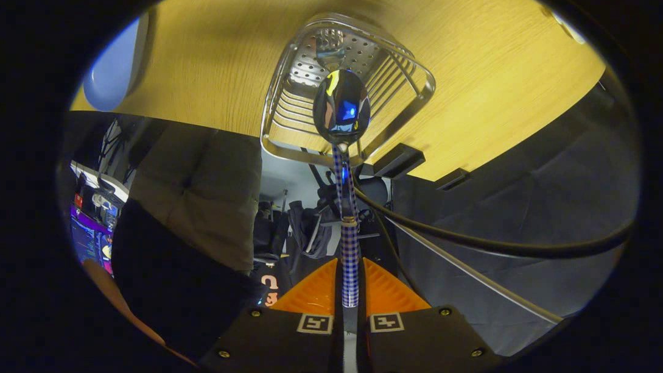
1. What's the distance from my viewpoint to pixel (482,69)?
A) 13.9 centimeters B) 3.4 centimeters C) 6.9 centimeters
A) 13.9 centimeters
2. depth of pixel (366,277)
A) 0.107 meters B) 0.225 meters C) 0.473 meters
A) 0.107 meters
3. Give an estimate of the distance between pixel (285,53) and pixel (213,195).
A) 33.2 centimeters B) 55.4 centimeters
A) 33.2 centimeters
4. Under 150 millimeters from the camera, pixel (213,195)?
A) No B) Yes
A) No
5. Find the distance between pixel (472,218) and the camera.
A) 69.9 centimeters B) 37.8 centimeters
A) 69.9 centimeters
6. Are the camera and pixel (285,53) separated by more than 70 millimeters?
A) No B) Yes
B) Yes
